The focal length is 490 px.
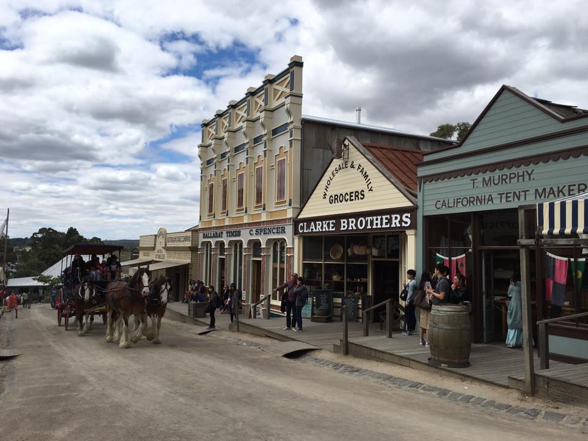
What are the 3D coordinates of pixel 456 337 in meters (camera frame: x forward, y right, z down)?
(8.66, 2.88, 2.07)

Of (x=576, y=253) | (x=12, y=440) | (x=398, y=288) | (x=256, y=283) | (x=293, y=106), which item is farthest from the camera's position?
(x=256, y=283)

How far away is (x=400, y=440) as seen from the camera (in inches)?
216

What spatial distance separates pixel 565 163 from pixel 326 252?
984cm

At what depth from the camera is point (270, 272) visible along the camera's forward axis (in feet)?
69.3

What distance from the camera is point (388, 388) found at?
8320 millimetres

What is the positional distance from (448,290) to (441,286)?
0.62 feet

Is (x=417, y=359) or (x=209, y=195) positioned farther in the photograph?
(x=209, y=195)

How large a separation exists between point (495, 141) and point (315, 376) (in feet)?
21.0

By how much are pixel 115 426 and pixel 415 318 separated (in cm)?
865

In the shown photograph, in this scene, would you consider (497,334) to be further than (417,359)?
Yes

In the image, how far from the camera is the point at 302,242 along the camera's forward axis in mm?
18609

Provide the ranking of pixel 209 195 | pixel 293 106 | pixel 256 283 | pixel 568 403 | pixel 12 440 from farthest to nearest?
pixel 209 195 → pixel 256 283 → pixel 293 106 → pixel 568 403 → pixel 12 440

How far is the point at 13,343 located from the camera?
13922 mm

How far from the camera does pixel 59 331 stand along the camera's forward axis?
648 inches

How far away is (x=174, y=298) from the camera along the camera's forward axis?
32.8 m

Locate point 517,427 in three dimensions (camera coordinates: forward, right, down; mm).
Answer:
(6113, 2792, 2586)

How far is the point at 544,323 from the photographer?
7.78m

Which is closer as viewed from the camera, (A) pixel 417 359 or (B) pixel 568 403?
(B) pixel 568 403

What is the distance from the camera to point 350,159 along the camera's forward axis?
1595 cm

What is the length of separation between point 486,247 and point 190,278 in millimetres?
21544

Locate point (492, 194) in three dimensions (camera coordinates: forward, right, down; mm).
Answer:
(10820, 4386, -576)

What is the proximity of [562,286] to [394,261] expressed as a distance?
6.65 metres
